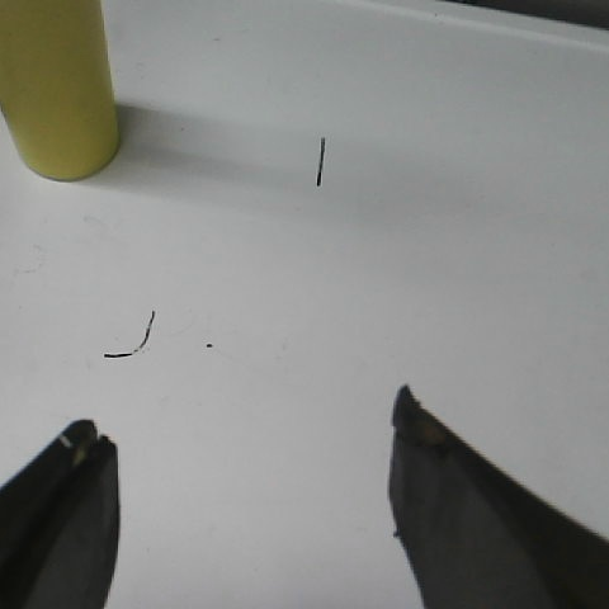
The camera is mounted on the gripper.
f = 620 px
fingertip-to-cup near (41,47) distance	24.1 centimeters
